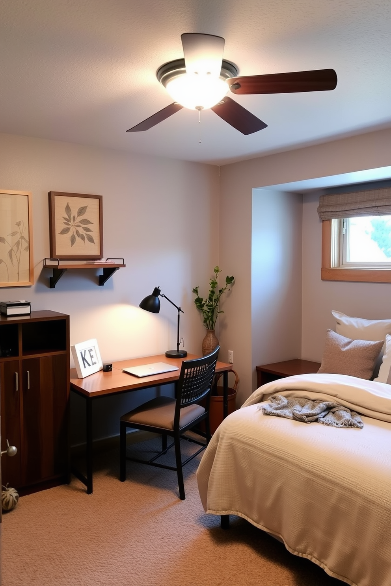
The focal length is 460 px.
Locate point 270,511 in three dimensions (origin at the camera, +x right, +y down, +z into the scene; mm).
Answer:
(366, 1066, 2250)

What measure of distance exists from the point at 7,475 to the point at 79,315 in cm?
118

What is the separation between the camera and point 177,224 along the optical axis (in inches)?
157

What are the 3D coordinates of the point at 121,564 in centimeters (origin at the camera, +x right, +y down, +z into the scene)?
(-37, 135, 230)

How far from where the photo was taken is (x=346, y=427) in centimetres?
229

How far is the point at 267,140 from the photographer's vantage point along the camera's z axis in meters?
3.26

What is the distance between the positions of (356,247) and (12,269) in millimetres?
2735

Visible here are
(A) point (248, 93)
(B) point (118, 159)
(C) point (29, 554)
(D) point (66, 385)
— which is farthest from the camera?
(B) point (118, 159)

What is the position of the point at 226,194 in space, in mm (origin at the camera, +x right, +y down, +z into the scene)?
(280, -889, 4176)

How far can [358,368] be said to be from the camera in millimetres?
3154

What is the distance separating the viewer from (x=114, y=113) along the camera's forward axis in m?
2.64

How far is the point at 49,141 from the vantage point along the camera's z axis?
327 centimetres

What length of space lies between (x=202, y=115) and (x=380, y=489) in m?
2.10

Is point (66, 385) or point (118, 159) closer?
point (66, 385)

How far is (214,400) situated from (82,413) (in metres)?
1.04

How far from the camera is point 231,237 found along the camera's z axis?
4.13m

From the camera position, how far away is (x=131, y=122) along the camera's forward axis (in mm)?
2826

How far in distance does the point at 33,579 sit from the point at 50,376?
116 cm

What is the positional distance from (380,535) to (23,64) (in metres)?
2.43

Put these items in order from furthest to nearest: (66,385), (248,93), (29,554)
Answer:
(66,385) → (29,554) → (248,93)

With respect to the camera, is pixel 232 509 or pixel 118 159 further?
pixel 118 159

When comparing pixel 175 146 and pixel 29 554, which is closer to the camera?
pixel 29 554

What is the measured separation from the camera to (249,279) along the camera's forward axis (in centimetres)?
393
